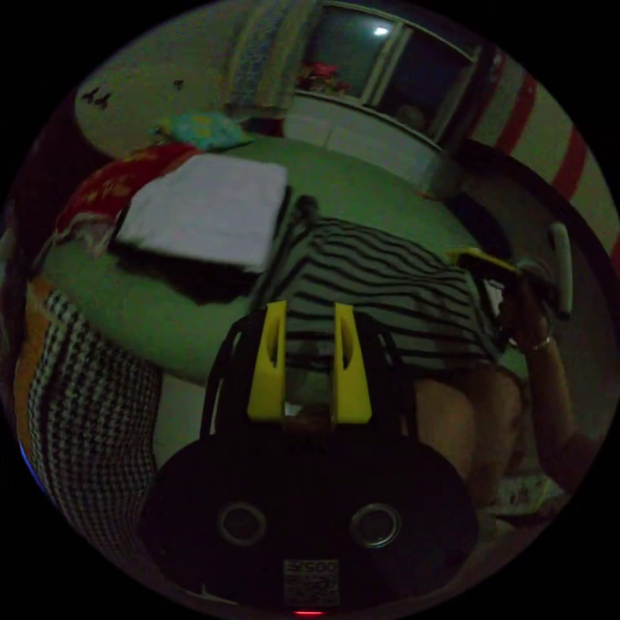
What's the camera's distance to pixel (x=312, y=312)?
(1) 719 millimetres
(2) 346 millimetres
(2) 346 millimetres
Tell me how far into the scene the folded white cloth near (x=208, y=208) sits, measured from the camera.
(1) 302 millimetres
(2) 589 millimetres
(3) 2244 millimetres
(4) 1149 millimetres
(1) 302 millimetres
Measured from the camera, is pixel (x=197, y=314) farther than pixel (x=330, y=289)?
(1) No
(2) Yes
(1) No
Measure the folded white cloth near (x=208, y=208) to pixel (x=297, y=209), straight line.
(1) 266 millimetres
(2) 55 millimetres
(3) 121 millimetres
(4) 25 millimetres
(1) 266 millimetres
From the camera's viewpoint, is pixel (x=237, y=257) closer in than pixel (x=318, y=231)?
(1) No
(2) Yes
(2) Yes
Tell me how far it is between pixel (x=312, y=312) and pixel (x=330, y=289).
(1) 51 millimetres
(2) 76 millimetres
(2) 76 millimetres
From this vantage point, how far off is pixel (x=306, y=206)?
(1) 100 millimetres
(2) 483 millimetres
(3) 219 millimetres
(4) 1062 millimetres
(2) 483 millimetres
